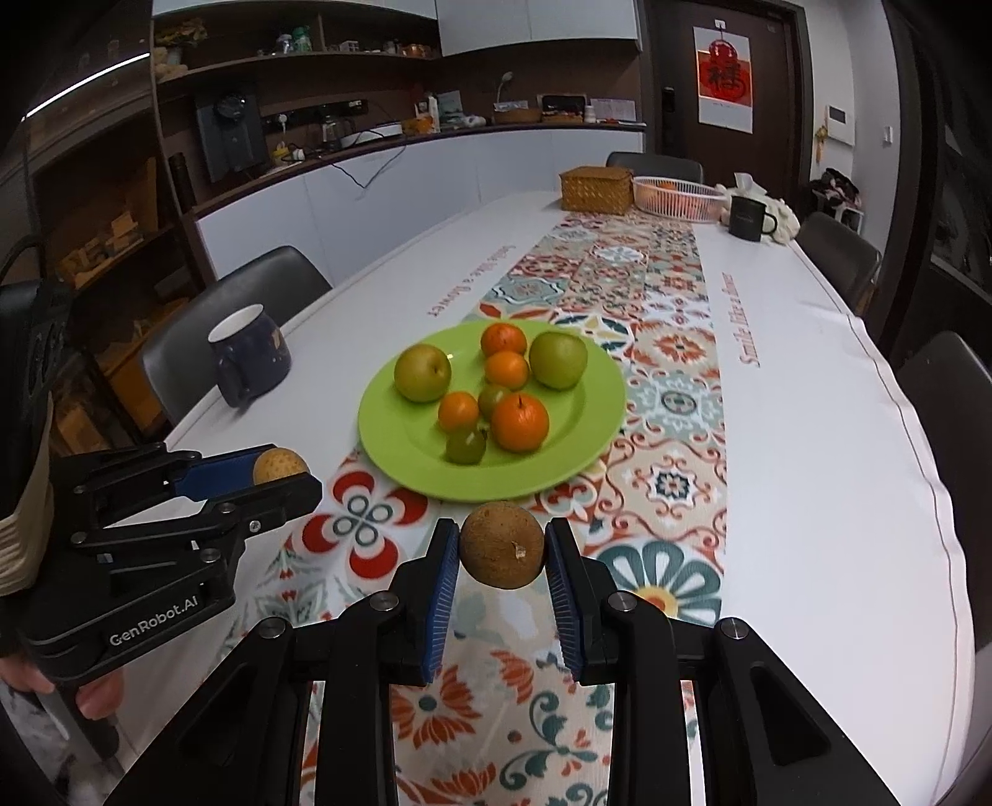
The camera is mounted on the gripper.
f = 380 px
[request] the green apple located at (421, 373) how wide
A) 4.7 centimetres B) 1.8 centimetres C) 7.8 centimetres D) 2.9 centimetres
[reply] A
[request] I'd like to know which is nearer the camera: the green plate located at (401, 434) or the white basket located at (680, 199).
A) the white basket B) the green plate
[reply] B
